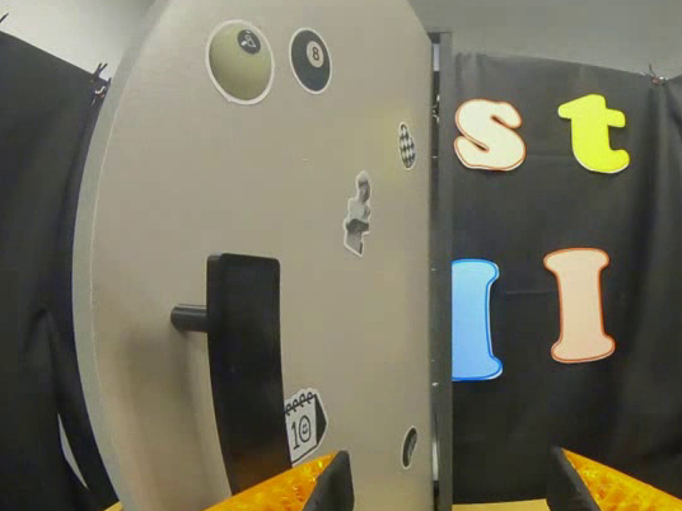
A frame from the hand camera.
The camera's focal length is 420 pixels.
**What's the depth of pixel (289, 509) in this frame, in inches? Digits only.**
4.0

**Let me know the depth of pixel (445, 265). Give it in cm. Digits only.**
40.2

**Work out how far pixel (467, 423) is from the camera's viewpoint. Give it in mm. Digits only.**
799

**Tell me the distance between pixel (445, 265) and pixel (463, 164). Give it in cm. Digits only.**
61.3

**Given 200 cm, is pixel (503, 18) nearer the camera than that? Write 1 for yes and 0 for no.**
1

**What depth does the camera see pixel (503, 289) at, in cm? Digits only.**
84.5

